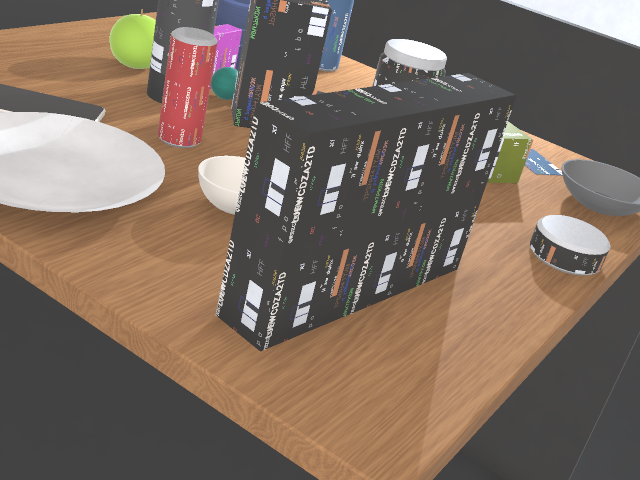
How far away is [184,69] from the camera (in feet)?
3.235

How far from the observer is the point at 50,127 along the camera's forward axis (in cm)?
97.2

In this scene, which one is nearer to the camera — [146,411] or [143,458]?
[143,458]

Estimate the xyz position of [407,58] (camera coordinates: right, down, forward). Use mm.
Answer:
(111, -230, 1098)

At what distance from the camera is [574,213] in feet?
3.689

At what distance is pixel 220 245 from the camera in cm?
85.7

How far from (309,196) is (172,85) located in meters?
0.401

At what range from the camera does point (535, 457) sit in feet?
5.691

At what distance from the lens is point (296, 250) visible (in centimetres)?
68.5

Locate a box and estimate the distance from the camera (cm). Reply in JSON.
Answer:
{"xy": [356, 199], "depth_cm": 71.2}

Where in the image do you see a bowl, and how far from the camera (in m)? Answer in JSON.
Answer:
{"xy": [604, 185], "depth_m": 1.203}

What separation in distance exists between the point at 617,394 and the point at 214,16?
1.517 m

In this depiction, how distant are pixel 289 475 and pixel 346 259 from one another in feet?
3.354

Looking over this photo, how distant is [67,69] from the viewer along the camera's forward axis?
118.0 centimetres

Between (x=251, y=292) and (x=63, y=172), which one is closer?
(x=251, y=292)

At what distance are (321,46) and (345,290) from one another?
17.14 inches

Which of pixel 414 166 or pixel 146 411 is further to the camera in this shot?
pixel 146 411

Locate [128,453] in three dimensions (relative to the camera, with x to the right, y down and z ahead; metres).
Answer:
(-0.360, 0.401, 1.626)

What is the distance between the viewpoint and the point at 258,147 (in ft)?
2.185
